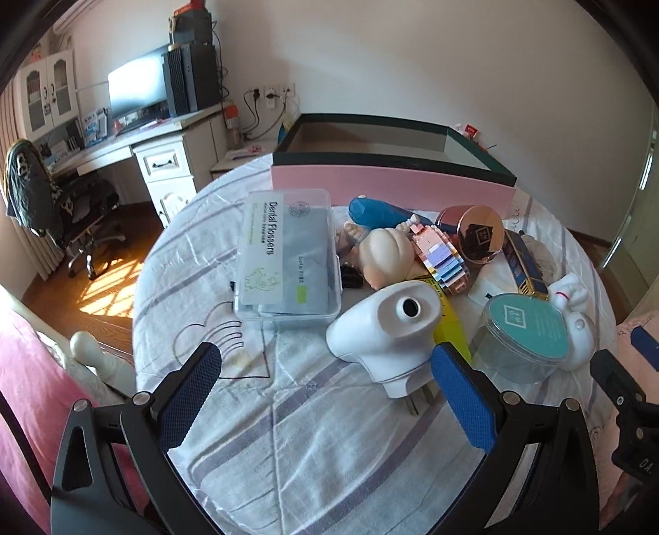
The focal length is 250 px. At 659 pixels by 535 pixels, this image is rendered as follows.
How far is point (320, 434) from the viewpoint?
10.5cm

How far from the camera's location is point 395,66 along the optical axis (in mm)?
958

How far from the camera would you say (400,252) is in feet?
0.514

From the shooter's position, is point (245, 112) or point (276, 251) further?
point (245, 112)

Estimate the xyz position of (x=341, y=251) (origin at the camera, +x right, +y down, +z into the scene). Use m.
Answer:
(0.013, -0.014, 0.184)

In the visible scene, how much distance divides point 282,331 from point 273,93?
139.2cm

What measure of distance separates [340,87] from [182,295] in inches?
52.98

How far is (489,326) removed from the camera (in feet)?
0.402

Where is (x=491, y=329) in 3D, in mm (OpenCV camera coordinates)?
(97, 33, 121)

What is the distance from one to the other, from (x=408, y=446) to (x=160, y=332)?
167 mm

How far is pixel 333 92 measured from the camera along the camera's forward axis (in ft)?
3.594

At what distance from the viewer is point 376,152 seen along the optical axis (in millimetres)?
380

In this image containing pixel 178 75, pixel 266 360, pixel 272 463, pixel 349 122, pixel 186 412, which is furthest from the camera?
pixel 178 75

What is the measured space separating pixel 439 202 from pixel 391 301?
192 millimetres

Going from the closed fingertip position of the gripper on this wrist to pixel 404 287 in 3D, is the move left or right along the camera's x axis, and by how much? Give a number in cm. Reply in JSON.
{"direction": "right", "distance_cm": 3.6}

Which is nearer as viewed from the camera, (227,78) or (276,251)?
(276,251)

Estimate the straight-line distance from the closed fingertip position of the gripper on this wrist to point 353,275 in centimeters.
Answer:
5.3

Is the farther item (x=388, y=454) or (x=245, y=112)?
(x=245, y=112)

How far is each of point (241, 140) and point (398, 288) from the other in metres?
1.419

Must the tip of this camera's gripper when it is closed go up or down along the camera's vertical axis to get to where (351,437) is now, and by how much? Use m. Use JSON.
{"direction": "down", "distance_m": 0.046}

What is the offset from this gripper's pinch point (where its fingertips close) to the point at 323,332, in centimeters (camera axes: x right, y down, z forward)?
(0.0, 0.2, 1.9)

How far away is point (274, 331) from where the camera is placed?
149mm

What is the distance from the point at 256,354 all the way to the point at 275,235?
7.0cm

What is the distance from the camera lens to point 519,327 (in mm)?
113

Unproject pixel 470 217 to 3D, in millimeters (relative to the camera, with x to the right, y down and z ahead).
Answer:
(107, -40, 162)

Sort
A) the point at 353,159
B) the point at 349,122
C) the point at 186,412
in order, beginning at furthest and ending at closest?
the point at 349,122
the point at 353,159
the point at 186,412

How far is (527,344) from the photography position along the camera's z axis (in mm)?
104
